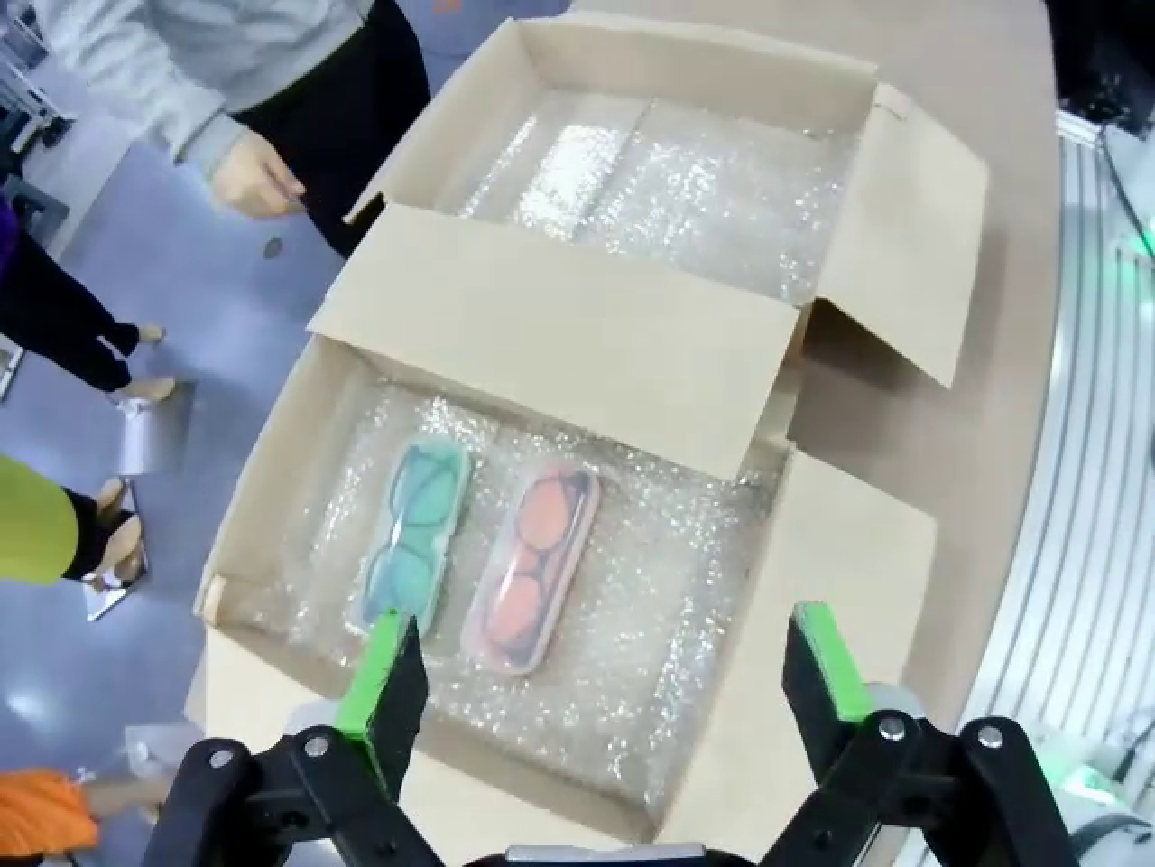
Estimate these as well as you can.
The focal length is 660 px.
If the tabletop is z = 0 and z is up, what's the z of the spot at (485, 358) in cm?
Its height is 6.4 cm.
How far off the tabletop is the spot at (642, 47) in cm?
It's 6.4 cm up.
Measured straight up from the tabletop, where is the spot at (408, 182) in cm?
It's 8.0 cm up.
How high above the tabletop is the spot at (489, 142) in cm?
It's 2.6 cm up.
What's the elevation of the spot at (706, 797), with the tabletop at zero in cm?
It's 11.1 cm up.
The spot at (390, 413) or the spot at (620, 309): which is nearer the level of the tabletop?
It's the spot at (390, 413).
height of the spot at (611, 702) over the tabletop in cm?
Its height is 0.0 cm.
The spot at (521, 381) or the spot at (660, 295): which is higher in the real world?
It's the spot at (660, 295).
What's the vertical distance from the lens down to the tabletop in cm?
It's 47.8 cm up.
